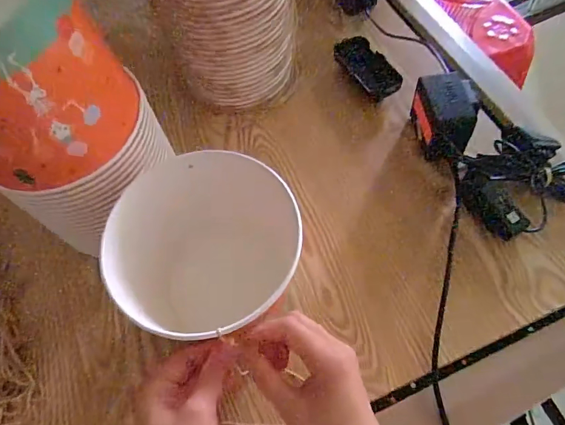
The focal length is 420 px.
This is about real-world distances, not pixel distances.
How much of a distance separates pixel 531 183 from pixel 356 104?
23.7cm

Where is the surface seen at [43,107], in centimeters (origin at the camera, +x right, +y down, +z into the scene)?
(-17.4, -7.6, 30.7)

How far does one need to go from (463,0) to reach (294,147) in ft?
2.264

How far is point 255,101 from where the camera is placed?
57.1 centimetres

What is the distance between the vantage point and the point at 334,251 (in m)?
0.476

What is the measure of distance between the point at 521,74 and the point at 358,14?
0.462 metres

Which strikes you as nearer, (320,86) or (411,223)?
(411,223)

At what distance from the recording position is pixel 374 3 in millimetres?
655

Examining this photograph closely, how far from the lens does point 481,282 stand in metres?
0.446

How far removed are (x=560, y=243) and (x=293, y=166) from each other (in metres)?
0.313

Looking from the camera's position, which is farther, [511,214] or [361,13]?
[361,13]

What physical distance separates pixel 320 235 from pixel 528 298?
22.4cm

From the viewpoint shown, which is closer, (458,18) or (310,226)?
(310,226)

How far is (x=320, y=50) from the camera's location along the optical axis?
623 millimetres

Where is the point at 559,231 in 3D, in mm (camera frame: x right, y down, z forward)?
(303, 20, 459)

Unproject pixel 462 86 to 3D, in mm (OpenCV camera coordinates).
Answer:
(204, -142, 475)

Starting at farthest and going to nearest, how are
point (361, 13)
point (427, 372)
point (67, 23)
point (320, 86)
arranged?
point (361, 13) → point (320, 86) → point (427, 372) → point (67, 23)

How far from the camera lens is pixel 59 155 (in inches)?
13.45

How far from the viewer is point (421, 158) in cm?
51.0

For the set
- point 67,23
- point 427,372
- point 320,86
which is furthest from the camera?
point 320,86

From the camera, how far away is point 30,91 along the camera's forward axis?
0.965 ft

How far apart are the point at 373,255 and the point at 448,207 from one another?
98 millimetres

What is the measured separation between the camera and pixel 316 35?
24.95 inches
